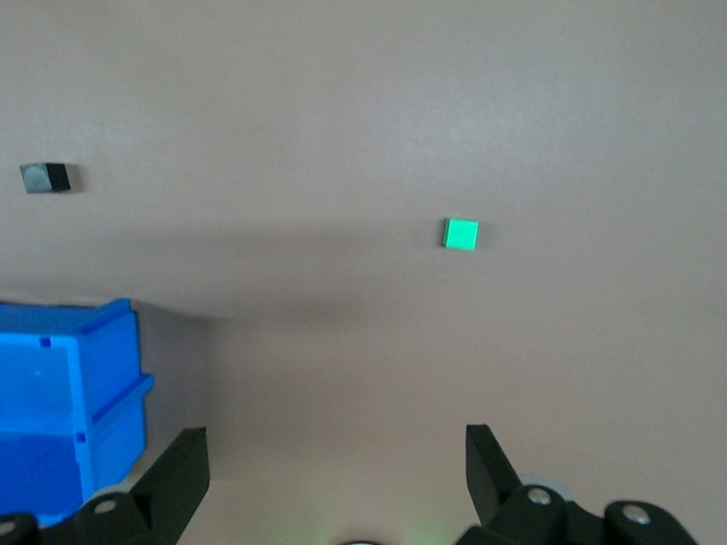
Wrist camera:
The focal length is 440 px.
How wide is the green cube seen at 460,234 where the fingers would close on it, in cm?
4.2 centimetres

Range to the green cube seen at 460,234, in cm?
54.6 centimetres

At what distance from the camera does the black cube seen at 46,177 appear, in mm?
544 millimetres

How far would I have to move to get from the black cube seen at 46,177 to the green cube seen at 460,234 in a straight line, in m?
0.523 metres

